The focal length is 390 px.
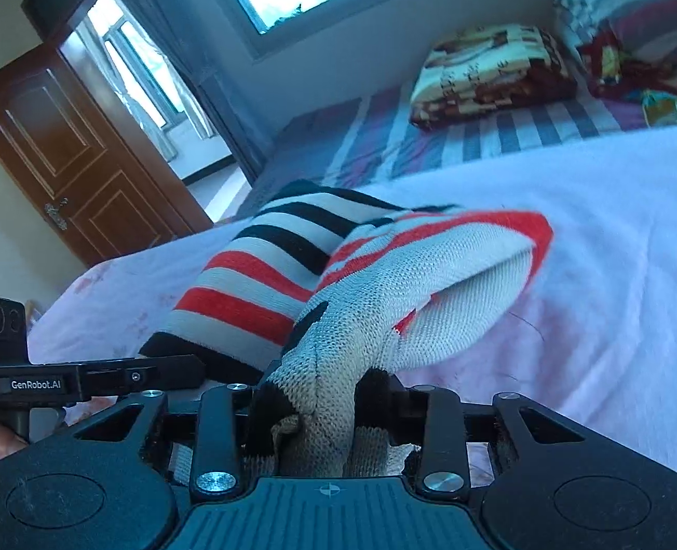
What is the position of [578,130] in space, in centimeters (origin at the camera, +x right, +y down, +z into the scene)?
(56.1, -33.7, 73.0)

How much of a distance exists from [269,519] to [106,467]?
0.031 meters

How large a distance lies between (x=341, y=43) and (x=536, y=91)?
3.202 feet

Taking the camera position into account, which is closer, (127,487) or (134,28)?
(127,487)

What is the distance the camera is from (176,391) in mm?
180

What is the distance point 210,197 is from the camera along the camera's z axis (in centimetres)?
322.3

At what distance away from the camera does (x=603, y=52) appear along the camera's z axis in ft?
2.431

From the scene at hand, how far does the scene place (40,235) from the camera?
172.1 cm

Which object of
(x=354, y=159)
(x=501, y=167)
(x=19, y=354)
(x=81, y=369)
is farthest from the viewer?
(x=354, y=159)

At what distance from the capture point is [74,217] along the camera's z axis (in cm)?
185.4

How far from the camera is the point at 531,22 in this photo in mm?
1177

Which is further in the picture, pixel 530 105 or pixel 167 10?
pixel 167 10

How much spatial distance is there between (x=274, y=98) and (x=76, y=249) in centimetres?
141.5

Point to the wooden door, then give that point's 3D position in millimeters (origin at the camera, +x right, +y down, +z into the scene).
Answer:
[70, 151], at (-1591, -741, 1814)

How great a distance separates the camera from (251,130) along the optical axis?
1.789 meters

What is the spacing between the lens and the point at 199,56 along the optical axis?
154.6 centimetres

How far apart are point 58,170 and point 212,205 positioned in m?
1.399

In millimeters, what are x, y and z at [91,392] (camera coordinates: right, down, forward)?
(-120, 57, 154)
